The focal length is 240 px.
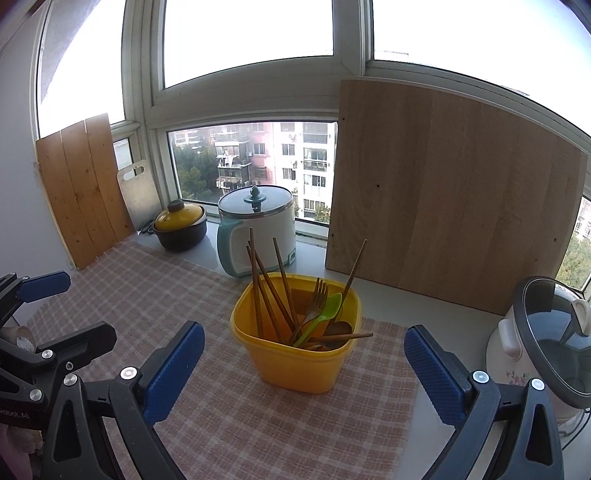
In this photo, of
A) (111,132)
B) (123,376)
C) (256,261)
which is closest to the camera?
(123,376)

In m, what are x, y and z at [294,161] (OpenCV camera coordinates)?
(-0.004, -0.208, 0.622)

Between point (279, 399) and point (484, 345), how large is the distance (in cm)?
39.4

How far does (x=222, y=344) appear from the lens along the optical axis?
38.0 cm

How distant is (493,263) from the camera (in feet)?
1.193

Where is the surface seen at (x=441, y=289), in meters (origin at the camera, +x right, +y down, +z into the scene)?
(0.309, 0.101, 0.436)

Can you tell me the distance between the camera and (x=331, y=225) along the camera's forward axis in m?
0.508

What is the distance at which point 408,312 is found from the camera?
0.426 metres

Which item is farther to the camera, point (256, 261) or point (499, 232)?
point (499, 232)

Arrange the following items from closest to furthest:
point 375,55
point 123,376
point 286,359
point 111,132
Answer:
point 123,376 → point 286,359 → point 375,55 → point 111,132

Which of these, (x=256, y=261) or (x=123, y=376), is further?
(x=256, y=261)

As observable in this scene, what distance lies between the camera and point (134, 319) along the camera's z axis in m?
0.414

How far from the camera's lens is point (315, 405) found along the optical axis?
285 mm

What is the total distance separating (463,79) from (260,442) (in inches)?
28.50

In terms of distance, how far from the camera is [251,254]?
0.305m

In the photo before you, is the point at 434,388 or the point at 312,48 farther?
the point at 312,48

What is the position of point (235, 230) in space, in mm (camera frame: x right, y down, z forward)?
(-116, -20, 461)

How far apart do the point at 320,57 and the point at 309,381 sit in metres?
0.575

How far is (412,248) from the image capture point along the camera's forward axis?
1.448 ft

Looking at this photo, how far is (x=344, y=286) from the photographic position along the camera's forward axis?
30.0 centimetres

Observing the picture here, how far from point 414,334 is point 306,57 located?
539 mm

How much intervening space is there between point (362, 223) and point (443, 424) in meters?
0.399

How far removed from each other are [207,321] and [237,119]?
50.6 centimetres
